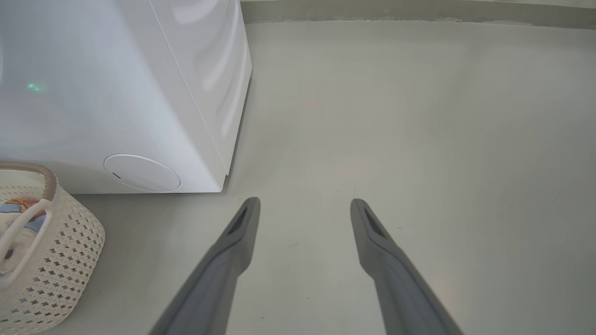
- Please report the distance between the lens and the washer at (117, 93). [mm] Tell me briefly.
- 227 mm or so.
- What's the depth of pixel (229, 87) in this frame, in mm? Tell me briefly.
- About 425 mm.
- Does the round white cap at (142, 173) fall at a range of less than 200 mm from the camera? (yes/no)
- No
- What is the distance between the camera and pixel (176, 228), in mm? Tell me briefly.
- I'd say 380 mm.
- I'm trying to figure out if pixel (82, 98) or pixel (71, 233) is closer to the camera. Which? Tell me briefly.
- Pixel (82, 98) is nearer the lens.
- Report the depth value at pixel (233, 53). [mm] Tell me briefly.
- Roughly 443 mm from the viewpoint.
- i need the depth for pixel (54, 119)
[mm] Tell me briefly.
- Roughly 254 mm from the viewpoint.
